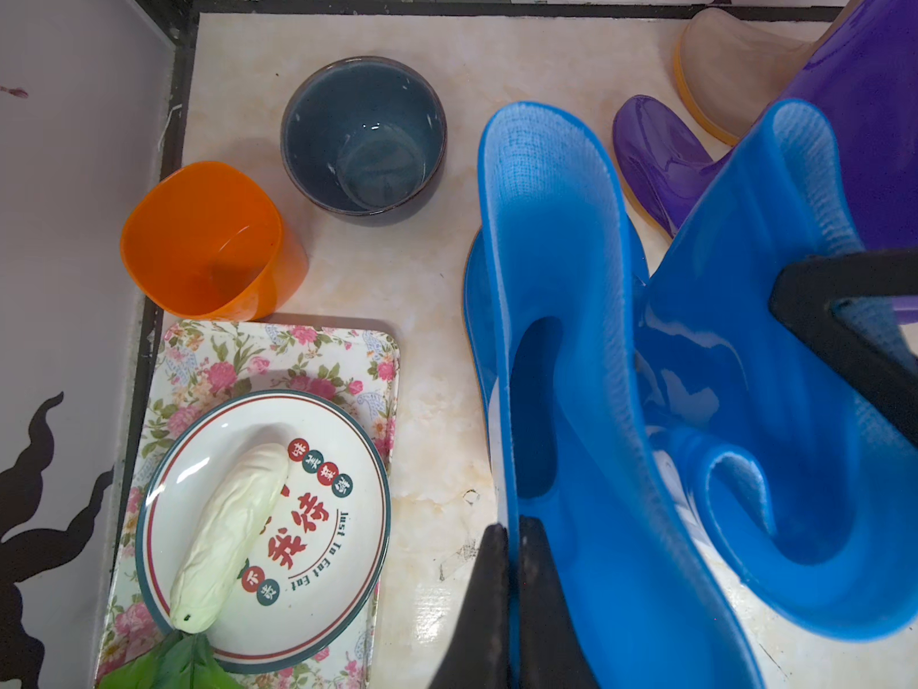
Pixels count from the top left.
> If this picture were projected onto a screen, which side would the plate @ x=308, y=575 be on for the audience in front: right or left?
left
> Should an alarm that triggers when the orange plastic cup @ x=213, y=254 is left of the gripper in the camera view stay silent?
no
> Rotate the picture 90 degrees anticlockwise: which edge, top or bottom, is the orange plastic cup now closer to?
bottom
